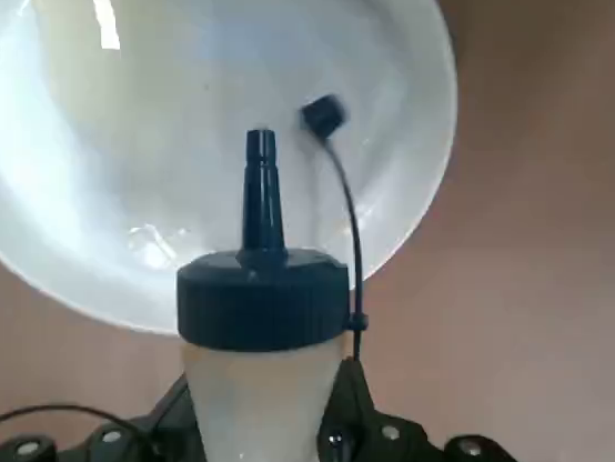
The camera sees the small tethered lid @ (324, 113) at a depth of 0.175 m.
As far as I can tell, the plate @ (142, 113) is 0.160 m from the camera.
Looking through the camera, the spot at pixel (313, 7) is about 0.145 m away.
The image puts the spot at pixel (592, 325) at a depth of 0.334 m.
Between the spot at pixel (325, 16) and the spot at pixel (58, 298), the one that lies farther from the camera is the spot at pixel (58, 298).
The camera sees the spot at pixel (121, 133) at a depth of 0.163 m.
